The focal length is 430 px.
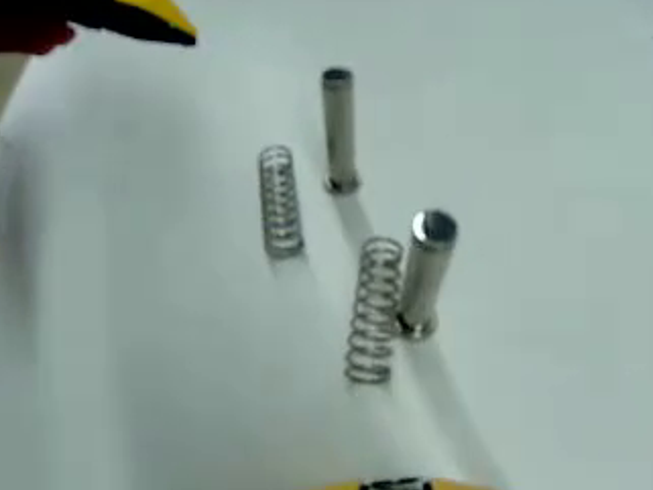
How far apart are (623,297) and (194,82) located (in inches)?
10.47

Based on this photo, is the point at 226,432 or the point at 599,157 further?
the point at 599,157

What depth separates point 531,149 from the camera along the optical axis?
7.76 inches

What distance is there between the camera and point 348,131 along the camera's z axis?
0.161 meters

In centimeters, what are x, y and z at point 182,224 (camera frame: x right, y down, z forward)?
(-6.5, -1.0, 18.5)

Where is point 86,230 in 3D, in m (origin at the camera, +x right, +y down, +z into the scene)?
(-0.121, -0.009, 0.189)

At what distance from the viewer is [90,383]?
0.145 metres

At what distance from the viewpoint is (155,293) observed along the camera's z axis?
0.165 metres

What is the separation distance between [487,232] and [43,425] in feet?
0.668

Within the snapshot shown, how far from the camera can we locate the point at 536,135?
0.666 feet

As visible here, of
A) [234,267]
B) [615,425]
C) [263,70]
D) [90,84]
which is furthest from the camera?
[90,84]

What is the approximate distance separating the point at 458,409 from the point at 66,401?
152mm

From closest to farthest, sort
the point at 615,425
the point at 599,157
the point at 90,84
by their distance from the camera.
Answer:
the point at 615,425 < the point at 599,157 < the point at 90,84

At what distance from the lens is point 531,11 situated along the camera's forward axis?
299 millimetres

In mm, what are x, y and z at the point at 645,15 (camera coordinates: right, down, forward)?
(338, -273, 326)

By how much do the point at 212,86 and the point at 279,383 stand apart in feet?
0.615

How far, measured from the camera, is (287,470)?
124 mm

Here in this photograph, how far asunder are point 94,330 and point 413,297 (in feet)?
0.428

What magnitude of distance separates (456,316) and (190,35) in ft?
0.545

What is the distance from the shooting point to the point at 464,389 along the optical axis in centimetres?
13.4

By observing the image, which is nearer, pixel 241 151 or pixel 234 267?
pixel 234 267

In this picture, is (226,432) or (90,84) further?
(90,84)

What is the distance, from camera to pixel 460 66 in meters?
0.242
